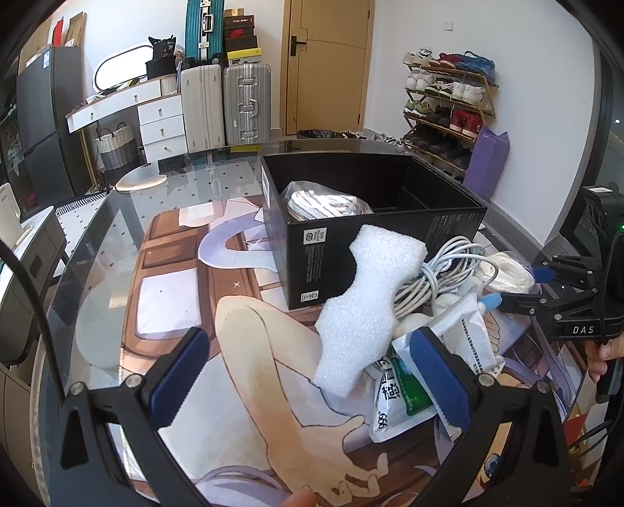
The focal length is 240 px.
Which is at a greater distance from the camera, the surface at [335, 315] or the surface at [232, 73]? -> That's the surface at [232, 73].
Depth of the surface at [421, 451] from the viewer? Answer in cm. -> Roughly 9.5 cm from the viewpoint.
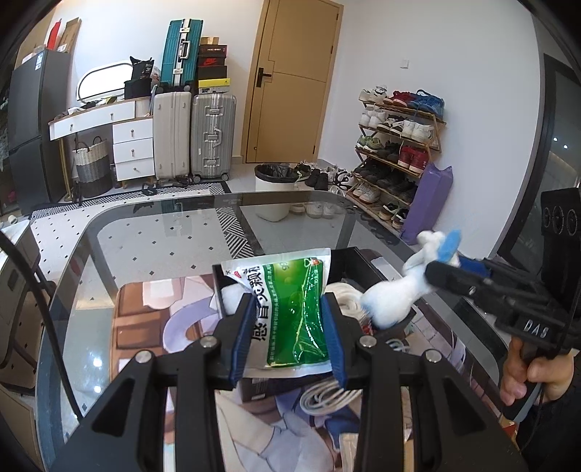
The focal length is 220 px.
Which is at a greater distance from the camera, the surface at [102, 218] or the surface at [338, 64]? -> That's the surface at [338, 64].
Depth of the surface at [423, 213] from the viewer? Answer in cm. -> Roughly 126.0 cm from the viewpoint.
